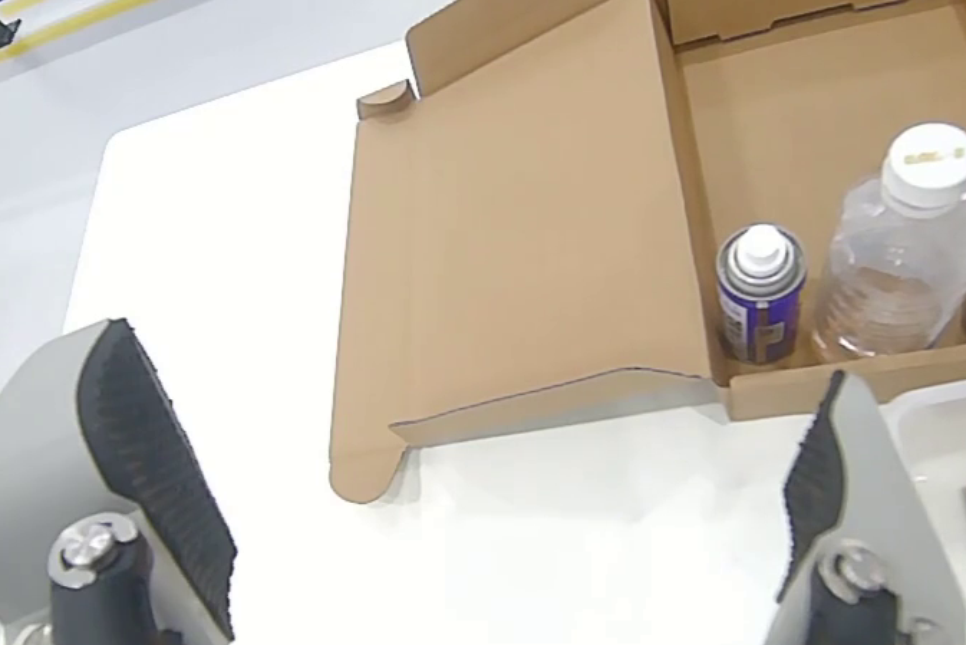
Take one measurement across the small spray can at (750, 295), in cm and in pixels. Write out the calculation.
Real size ~ 4.2 cm
Edge pixels: (718, 295), (801, 295)
Apparent size = 801 - 718 = 83 px
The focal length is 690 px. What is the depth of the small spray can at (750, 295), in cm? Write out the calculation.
Depth = focal length * real size / apparent size = 690 * 4.2 / 83 = 34.9 cm
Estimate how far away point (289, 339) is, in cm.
54.5
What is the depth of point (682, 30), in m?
0.516
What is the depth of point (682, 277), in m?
0.394
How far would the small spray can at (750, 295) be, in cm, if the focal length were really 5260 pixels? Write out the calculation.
Depth = focal length * real size / apparent size = 5260 * 4.2 / 83 = 266.2 cm
